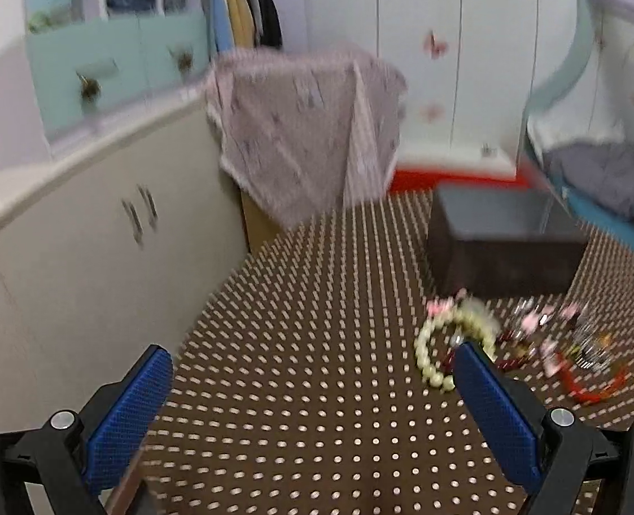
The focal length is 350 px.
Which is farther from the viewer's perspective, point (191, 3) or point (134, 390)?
point (191, 3)

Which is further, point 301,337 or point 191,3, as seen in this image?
point 191,3

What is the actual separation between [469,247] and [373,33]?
5.011 feet

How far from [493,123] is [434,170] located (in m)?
0.488

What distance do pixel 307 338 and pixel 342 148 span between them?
833 mm

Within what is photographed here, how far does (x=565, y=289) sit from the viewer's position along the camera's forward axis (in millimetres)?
272

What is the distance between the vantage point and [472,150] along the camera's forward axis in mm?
1495

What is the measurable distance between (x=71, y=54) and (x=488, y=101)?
1679 millimetres

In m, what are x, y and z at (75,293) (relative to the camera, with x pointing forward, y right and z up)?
(0.562, -0.470, -0.072)

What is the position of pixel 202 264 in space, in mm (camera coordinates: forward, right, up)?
(1057, -359, -22)

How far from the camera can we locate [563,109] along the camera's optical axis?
1309 mm

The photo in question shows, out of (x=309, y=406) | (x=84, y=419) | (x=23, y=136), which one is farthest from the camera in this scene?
(x=23, y=136)

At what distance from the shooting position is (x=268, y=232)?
1.269m

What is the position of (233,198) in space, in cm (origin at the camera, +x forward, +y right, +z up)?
(120.1, -29.5, 20.7)

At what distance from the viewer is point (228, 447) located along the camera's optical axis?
0.187 m

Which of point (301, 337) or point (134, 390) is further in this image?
point (301, 337)

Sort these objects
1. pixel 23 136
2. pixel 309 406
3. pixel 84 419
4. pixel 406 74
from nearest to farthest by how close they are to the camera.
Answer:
pixel 84 419, pixel 309 406, pixel 23 136, pixel 406 74

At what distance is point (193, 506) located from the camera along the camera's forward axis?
0.152 m

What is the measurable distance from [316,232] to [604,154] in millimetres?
1477

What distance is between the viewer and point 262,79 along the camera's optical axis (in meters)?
0.944

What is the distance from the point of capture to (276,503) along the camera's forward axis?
15.7cm

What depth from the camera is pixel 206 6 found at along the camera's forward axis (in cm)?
94.5

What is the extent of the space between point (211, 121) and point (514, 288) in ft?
3.229
